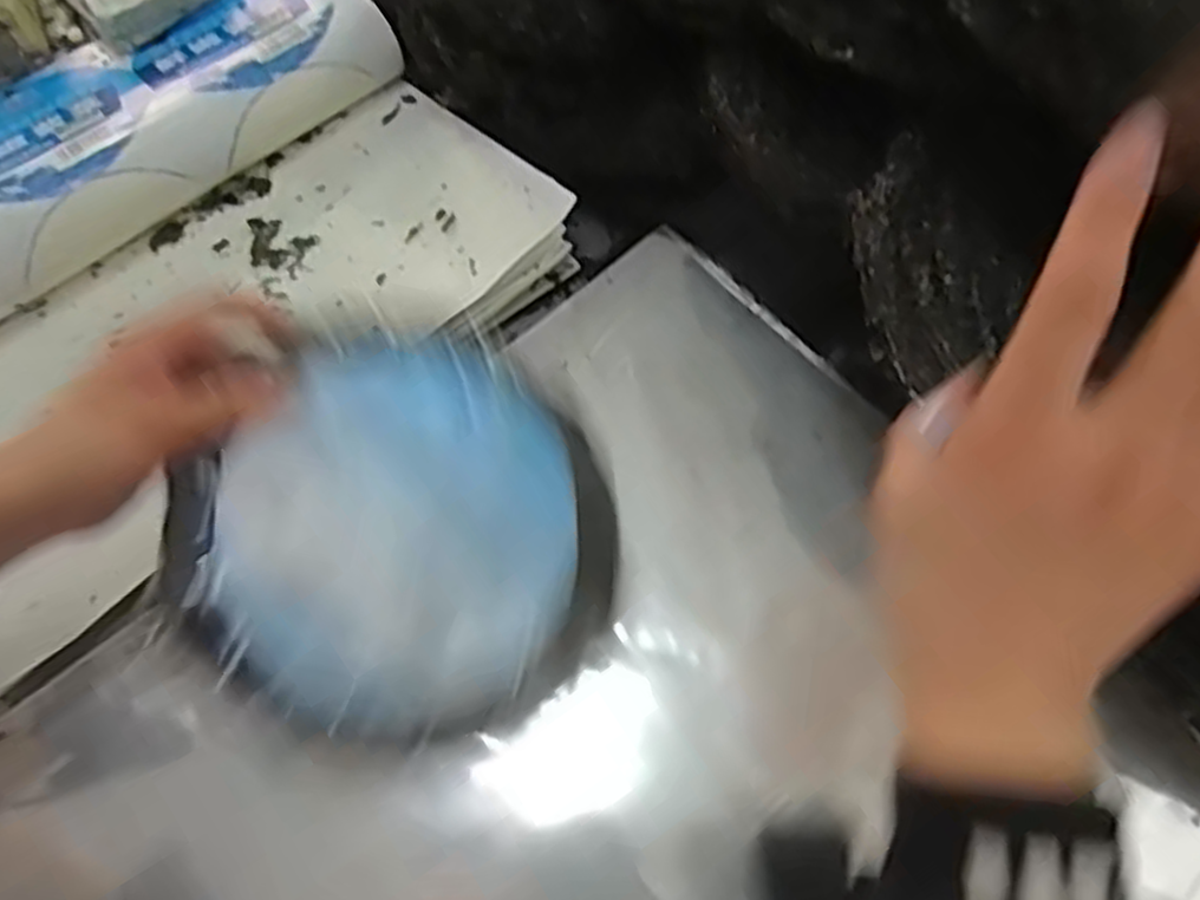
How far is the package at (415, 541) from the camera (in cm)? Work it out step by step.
Edge pixels: (160, 547), (619, 547)
Physical size: about 19.9 cm
Size in the image = 619 - 160 = 459 px
Focal length: about 890 px
Distance from the camera = focal length * physical size / size in the image = 890 * 19.9 / 459 = 38.6 cm
